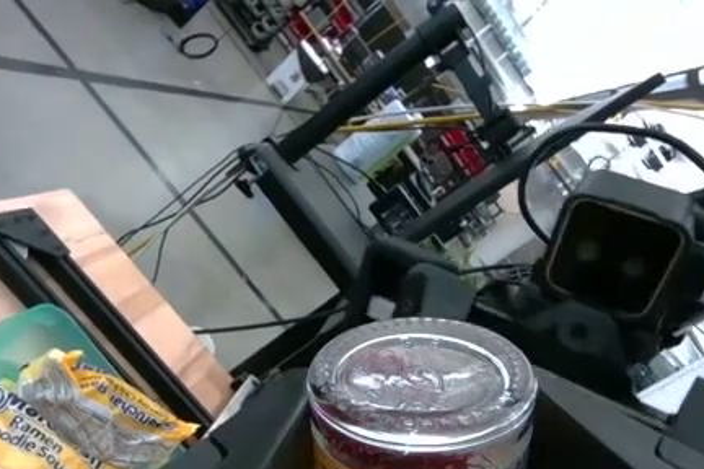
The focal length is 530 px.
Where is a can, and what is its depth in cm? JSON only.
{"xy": [414, 464], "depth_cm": 7.8}
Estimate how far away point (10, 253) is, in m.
0.497
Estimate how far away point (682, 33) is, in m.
2.750
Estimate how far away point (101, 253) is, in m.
0.633
